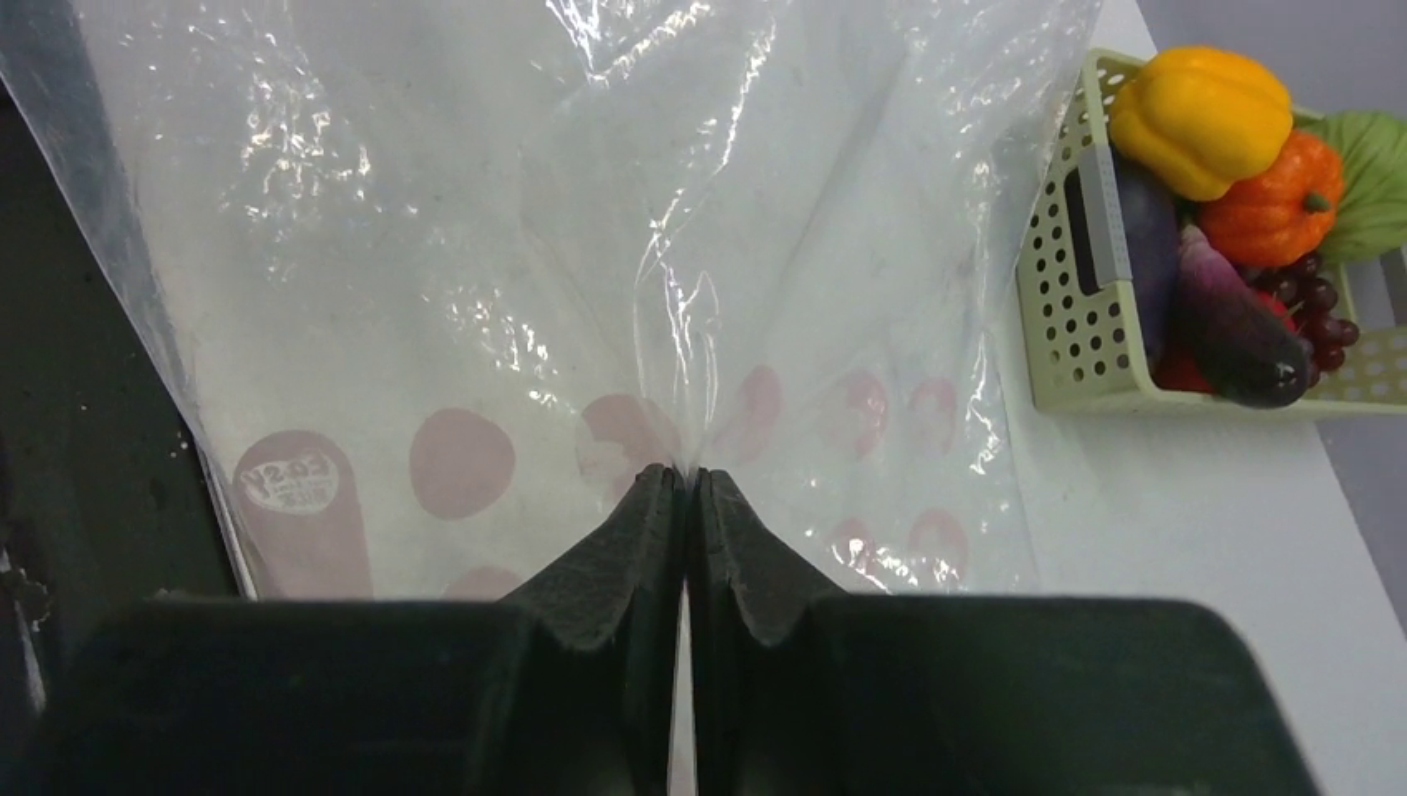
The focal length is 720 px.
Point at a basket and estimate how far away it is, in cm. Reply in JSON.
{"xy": [1087, 364], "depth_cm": 40.7}
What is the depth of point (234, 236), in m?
0.30
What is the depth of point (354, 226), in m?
0.32
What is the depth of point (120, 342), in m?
0.28
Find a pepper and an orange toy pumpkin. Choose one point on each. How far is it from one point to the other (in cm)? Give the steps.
Pepper: pixel (1198, 115), depth: about 39.1 cm
Orange toy pumpkin: pixel (1268, 223), depth: about 42.6 cm
Gap in the image plane: about 8.4 cm
Depth gap = 42.6 - 39.1 = 3.5 cm
Distance = sqrt(gap in the image plane^2 + depth gap^2) = sqrt(8.4^2 + 3.5^2) = 9.1 cm
